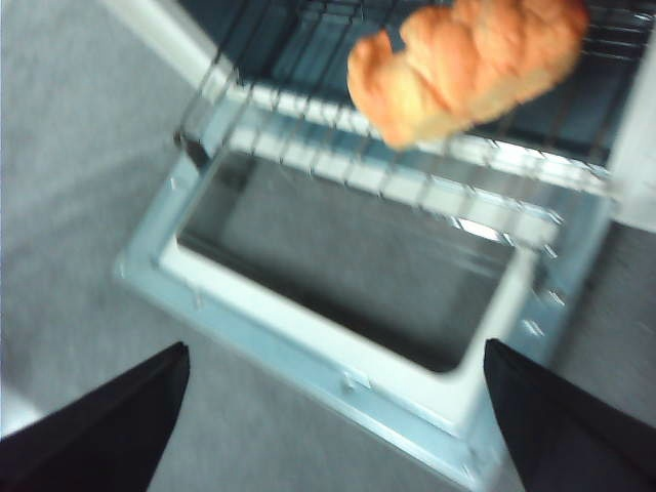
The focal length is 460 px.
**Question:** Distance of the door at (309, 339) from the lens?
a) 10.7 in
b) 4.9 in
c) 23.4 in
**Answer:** a

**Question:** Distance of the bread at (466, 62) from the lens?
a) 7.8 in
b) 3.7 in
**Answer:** a

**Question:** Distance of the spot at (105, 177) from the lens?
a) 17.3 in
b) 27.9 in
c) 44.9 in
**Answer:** a

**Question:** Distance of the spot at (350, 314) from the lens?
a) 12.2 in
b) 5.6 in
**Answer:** a

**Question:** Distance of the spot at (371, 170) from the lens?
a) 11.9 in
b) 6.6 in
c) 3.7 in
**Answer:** a

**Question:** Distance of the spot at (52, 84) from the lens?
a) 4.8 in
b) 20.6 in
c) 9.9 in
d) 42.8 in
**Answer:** b

